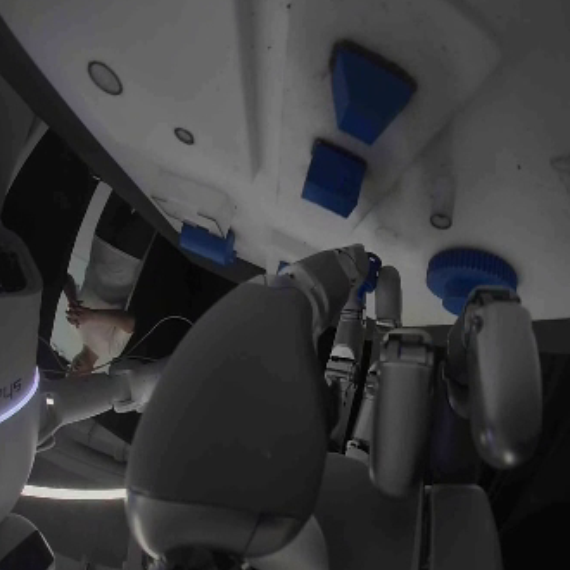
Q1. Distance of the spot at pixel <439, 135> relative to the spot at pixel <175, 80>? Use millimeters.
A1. 105 millimeters

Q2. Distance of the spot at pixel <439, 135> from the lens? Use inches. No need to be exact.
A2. 3 inches

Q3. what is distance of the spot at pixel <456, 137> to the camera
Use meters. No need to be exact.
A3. 0.06 meters

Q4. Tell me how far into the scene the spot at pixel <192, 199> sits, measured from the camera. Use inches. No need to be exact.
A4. 7 inches

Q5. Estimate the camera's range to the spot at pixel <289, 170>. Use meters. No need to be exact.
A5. 0.11 meters

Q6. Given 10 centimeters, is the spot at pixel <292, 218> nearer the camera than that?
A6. no

